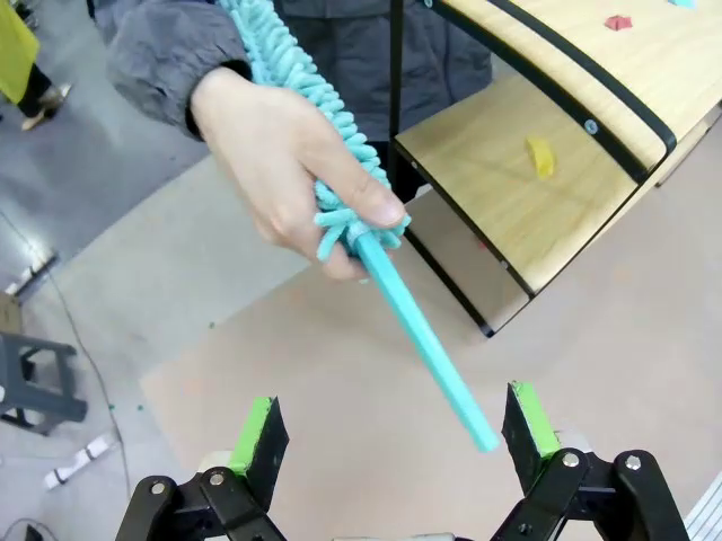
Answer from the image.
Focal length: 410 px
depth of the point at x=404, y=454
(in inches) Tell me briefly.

The distance from the camera to the point at x=404, y=454 is 16.8 in.

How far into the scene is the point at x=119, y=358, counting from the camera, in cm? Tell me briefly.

The point at x=119, y=358 appears at a camera distance of 140.5 cm.

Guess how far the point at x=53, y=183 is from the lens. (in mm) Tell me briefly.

The depth of the point at x=53, y=183 is 1752 mm.

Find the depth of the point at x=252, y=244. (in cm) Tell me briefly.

From the lens, the point at x=252, y=244 is about 155.6 cm away.

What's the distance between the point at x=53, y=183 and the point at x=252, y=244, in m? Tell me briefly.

The straight-line distance between the point at x=53, y=183 and the point at x=252, y=244 is 1.349 m.

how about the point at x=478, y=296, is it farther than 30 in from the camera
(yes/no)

No

